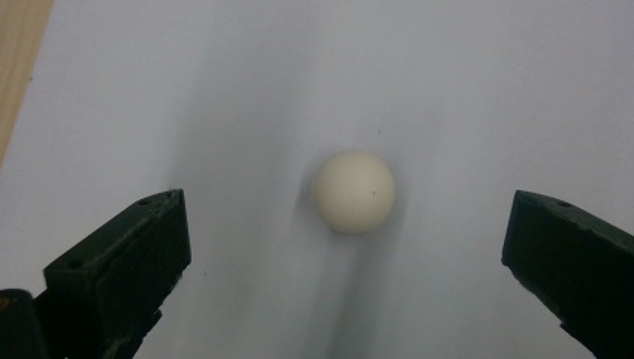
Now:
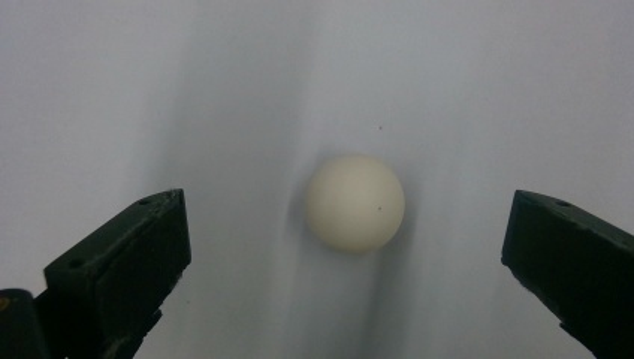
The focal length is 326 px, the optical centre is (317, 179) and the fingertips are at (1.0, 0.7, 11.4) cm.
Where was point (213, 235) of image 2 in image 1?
[219, 228]
